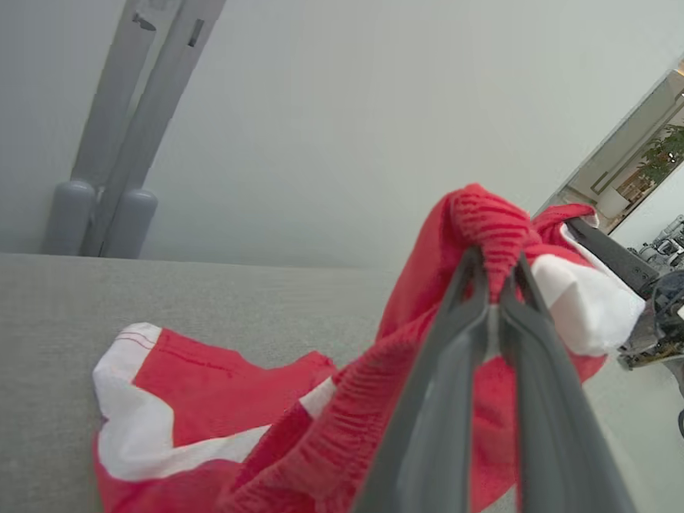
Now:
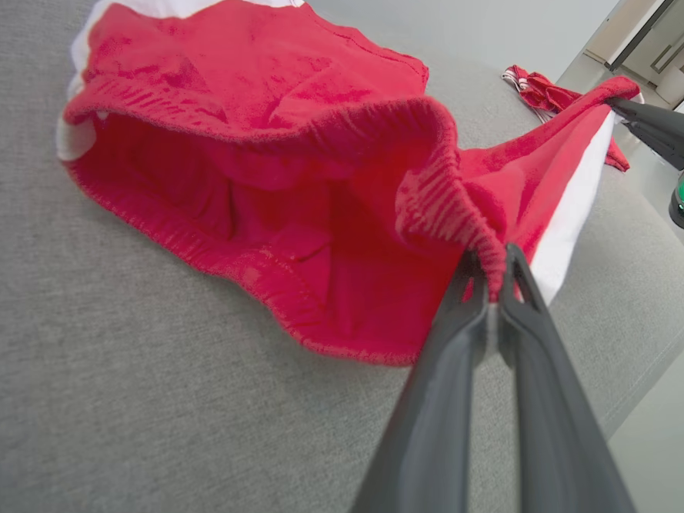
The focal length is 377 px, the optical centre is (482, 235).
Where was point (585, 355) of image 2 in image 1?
out of view
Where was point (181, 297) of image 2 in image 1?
out of view
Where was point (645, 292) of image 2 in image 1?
out of view
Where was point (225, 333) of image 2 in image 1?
out of view
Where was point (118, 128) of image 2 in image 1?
out of view
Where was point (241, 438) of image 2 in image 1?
out of view
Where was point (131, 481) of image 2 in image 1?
out of view
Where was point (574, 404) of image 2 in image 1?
on the gripper
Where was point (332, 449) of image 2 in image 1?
out of view
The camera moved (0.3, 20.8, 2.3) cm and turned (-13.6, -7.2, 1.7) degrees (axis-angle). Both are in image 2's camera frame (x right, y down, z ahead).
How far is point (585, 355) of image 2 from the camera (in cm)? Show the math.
Same point in image 1: out of view, so can't triangulate
Depth ≈ 28.7 cm
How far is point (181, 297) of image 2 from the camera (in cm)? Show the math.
Same point in image 1: out of view, so can't triangulate
Depth ≈ 14.3 cm
